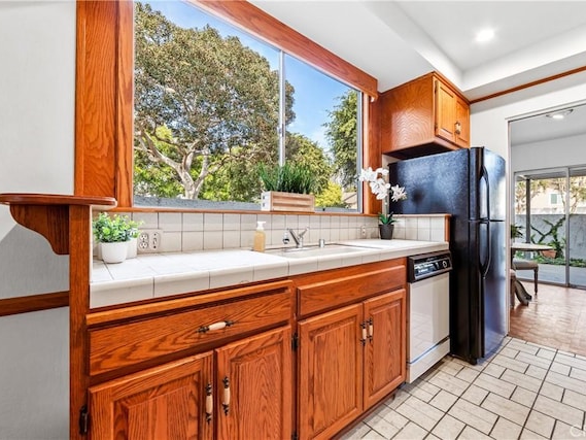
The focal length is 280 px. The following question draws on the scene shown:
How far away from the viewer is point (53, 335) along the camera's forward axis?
1.06 meters

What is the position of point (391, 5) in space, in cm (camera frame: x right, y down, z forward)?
(67, -144, 183)

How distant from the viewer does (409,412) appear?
157 centimetres

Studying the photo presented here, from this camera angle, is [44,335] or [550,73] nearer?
[44,335]

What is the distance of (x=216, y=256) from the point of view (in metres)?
1.33

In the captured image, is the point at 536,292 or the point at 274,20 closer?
the point at 274,20

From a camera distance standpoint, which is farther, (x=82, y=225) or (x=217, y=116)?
(x=217, y=116)

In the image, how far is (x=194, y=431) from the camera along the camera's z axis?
2.90 ft

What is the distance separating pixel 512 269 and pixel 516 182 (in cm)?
235

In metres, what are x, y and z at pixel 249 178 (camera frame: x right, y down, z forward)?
(-0.29, -0.28, 1.91)

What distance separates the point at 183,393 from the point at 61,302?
23.5 inches

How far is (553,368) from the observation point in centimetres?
198

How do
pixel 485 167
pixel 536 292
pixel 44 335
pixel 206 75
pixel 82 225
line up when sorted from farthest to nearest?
pixel 536 292 → pixel 485 167 → pixel 206 75 → pixel 44 335 → pixel 82 225

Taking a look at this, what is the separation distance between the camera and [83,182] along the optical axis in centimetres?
123

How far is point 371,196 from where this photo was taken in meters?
2.56

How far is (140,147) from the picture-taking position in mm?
1504

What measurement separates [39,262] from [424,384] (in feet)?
7.19

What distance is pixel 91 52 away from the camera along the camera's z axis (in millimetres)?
1243

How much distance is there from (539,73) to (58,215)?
3.32 metres

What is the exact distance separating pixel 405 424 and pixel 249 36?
2.55 m

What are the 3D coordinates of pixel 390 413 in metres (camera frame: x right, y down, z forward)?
(0.57, 1.11, 1.57)

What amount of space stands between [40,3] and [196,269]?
3.79ft

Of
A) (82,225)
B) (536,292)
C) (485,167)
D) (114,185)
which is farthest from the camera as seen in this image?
(536,292)
